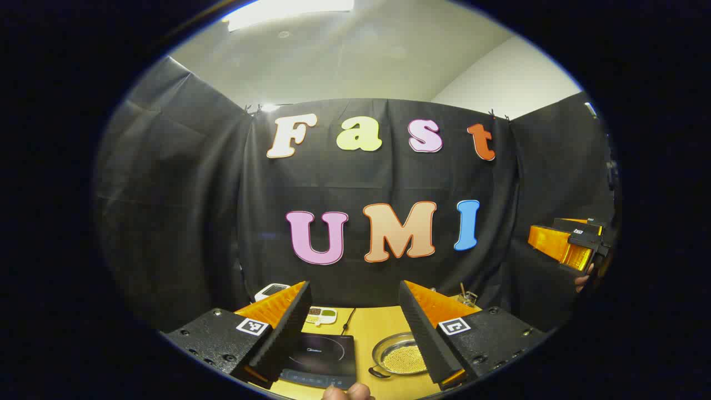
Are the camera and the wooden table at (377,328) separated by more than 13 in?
Yep.
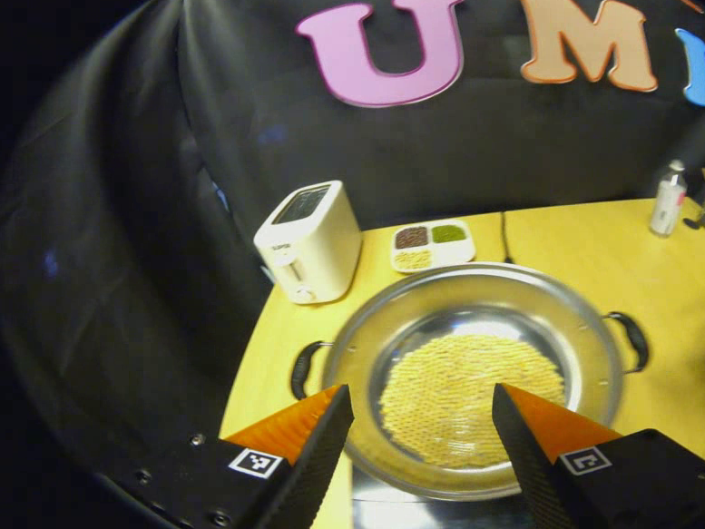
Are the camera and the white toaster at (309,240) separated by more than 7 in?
Yep.
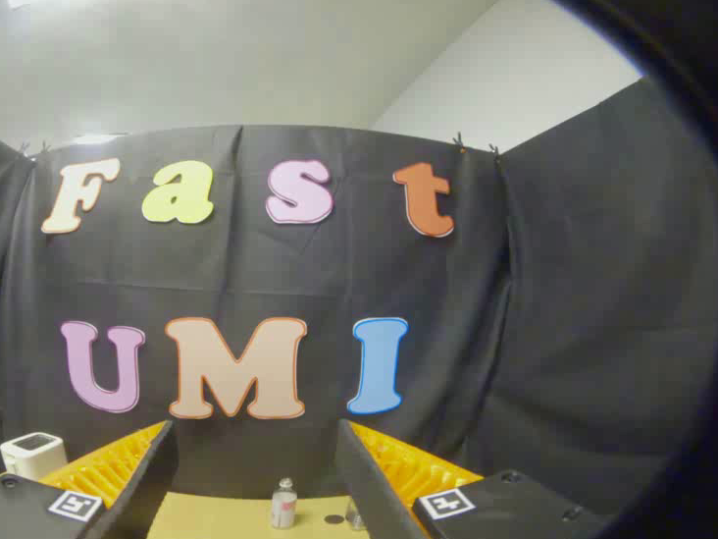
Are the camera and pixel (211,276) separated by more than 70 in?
Nope.
